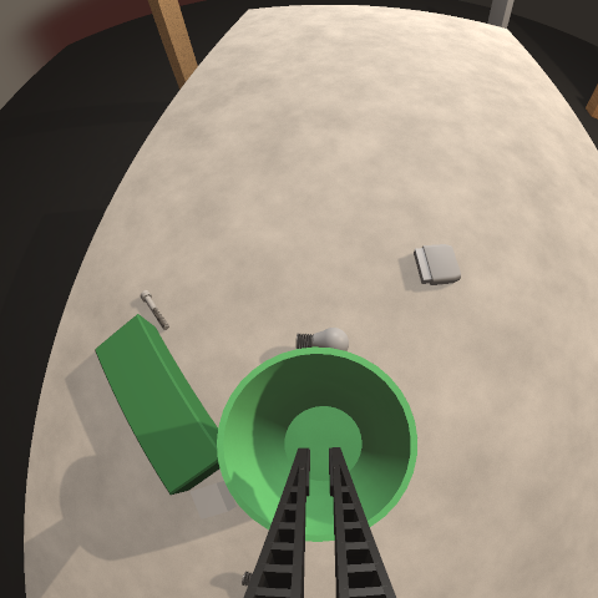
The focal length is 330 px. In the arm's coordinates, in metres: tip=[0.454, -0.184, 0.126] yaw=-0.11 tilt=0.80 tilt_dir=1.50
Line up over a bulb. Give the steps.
Bulb: at (324, 339)
Going straight down, the gripper lands at: (325, 448)
Gap right in the image ≈ 0.001 m
Gap up in the image ≈ 0.074 m
Image right, in the arm's axes = (cos(yaw), sin(yaw)) = (cos(-0.11), sin(-0.11)) = (0.994, -0.110)
Image up, in the arm's axes = (-sin(yaw), cos(yaw)) = (0.110, 0.994)
Move = gap right × image right + gap up × image up = 0.001 × (0.994, -0.110) + 0.074 × (0.110, 0.994) = (0.009, 0.073) m
New position = tip + move = (0.454, -0.184) + (0.009, 0.073) = (0.463, -0.111) m
Length of the move = √(0.009² + 0.073²) = 0.074 m
Lined up before moving (within 0.02 m)? 0.074 ≥ 0.02, so no
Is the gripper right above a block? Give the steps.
Block: at (160, 405)
Going straight down, the gripper lands at: (325, 448)
Gap right in the image ≈ -0.110 m
Gap up in the image ≈ 0.023 m
Image right, in the arm's axes = (cos(yaw), sin(yaw)) = (cos(-0.11), sin(-0.11)) = (0.994, -0.110)
Image up, in the arm's axes = (-sin(yaw), cos(yaw)) = (0.110, 0.994)
Move = gap right × image right + gap up × image up = -0.110 × (0.994, -0.110) + 0.023 × (0.110, 0.994) = (-0.107, 0.035) m
New position = tip + move = (0.454, -0.184) + (-0.107, 0.035) = (0.347, -0.149) m
Length of the move = √((-0.107)² + 0.035²) = 0.113 m
Lined up (within 0.02 m)? 0.113 ≥ 0.02, so no
